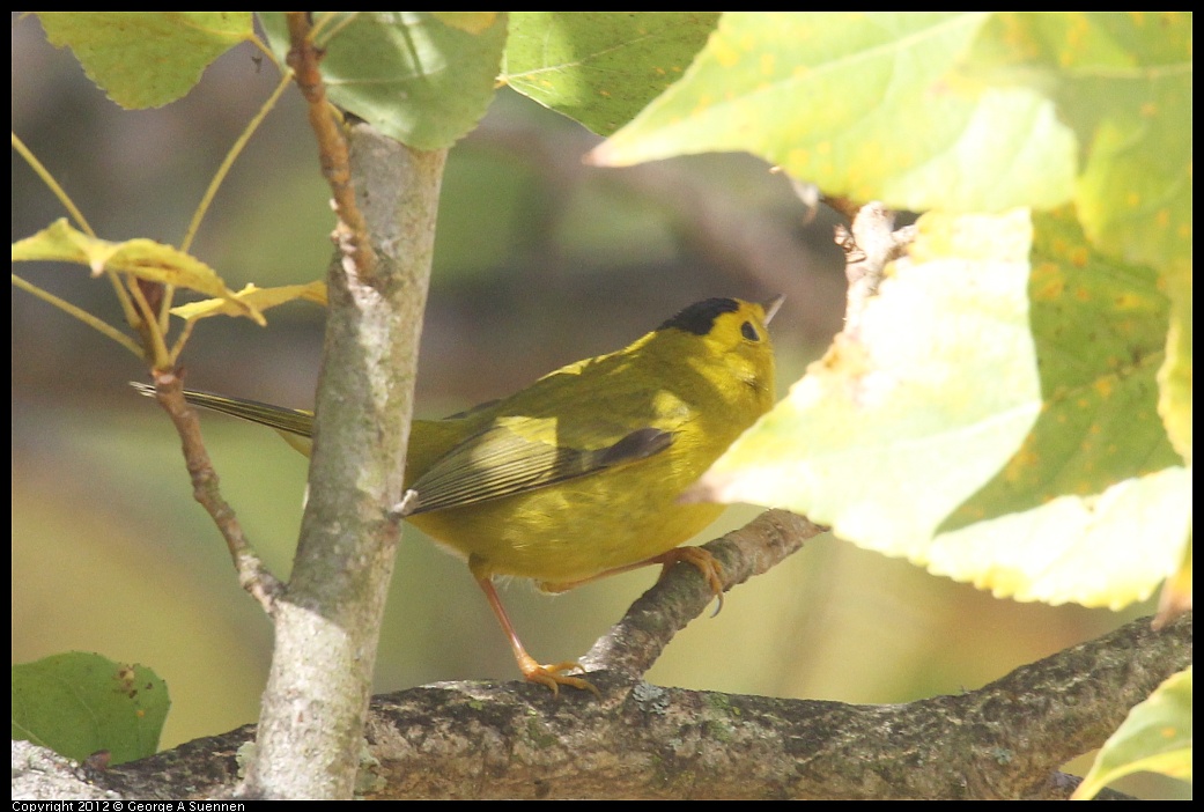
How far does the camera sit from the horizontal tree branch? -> 29.5 centimetres or so.
